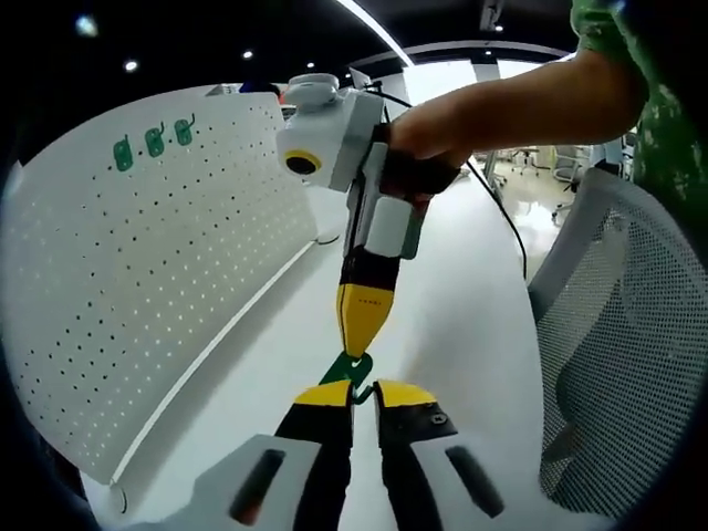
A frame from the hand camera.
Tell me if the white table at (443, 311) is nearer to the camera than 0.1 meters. No.
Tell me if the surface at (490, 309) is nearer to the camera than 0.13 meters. No.
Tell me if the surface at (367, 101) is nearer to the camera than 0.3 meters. Yes.
